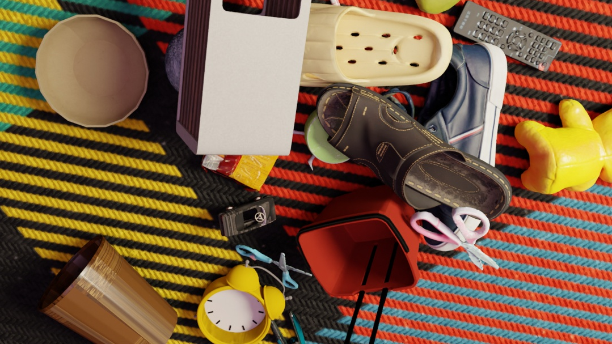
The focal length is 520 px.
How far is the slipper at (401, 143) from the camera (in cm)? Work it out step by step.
Edges: (317, 99), (500, 215)
Actual size across the line of sight: about 27.1 cm
Size in pixels = sqrt((500 - 317)^2 + (215 - 99)^2) = 217 px
Distance from the camera = focal length * actual size / size in pixels = 520 * 27.1 / 217 = 64.9 cm
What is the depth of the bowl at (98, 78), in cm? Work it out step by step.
Edges: (34, 71), (148, 71)
Actual size across the line of sight: about 15.7 cm
Size in pixels = 148 - 34 = 114 px
Distance from the camera = focal length * actual size / size in pixels = 520 * 15.7 / 114 = 71.6 cm
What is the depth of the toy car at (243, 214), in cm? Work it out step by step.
Edges: (219, 226), (274, 206)
Actual size across the line of sight: about 8.6 cm
Size in pixels = sqrt((274 - 219)^2 + (226 - 206)^2) = 59 px
Distance from the camera = focal length * actual size / size in pixels = 520 * 8.6 / 59 = 75.8 cm
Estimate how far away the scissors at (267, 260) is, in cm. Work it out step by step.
Edges: (238, 244), (298, 287)
Actual size across the line of sight: about 11.1 cm
Size in pixels = sqrt((298 - 238)^2 + (287 - 244)^2) = 74 px
Distance from the camera = focal length * actual size / size in pixels = 520 * 11.1 / 74 = 78.0 cm
